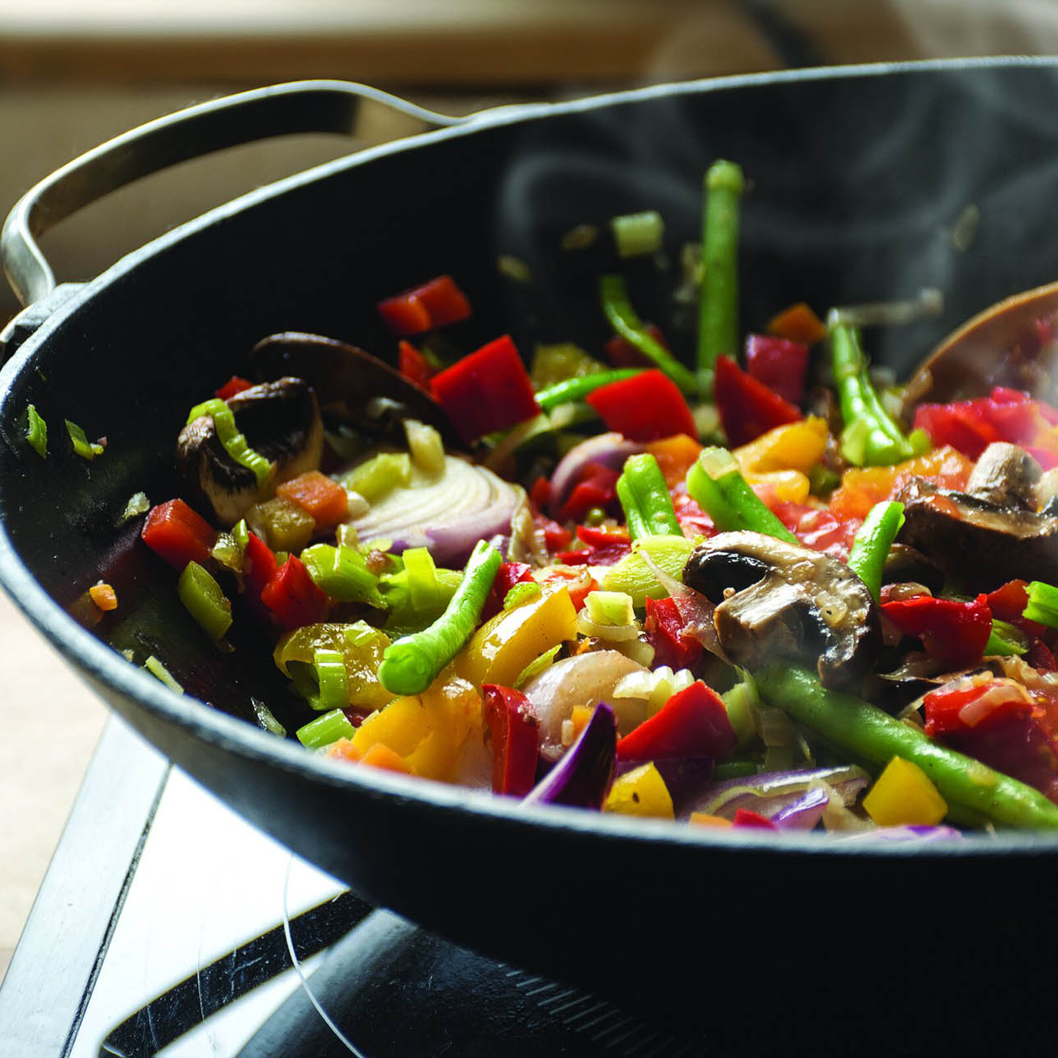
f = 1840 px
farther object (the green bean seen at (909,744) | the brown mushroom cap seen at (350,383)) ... brown mushroom cap
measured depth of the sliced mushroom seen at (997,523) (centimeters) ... 36.5
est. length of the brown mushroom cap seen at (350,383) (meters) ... 0.048
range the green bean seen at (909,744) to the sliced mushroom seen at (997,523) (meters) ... 0.065
